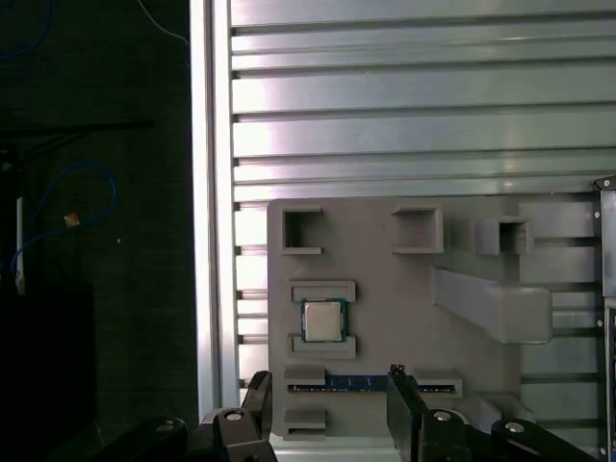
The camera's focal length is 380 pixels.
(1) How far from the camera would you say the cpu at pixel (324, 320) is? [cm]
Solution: 31.8 cm
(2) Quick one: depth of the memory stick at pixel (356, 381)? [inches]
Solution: 12.6 in
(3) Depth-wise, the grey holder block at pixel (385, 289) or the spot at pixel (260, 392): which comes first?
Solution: The spot at pixel (260, 392)
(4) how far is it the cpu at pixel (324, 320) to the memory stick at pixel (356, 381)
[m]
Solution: 0.059 m
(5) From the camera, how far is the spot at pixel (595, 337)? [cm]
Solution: 32.9 cm
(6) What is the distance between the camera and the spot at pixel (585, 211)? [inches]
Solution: 13.0 in
